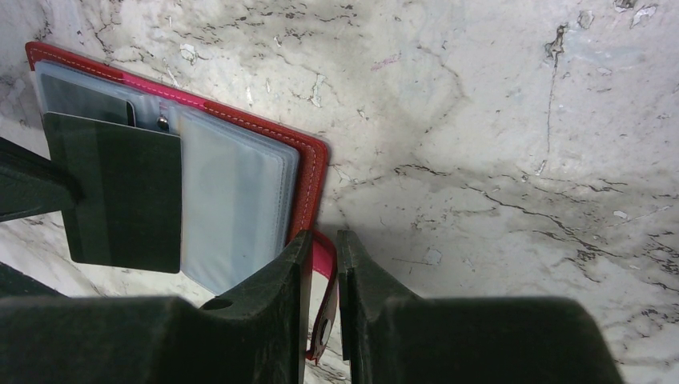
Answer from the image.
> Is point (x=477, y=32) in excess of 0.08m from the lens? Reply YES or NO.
YES
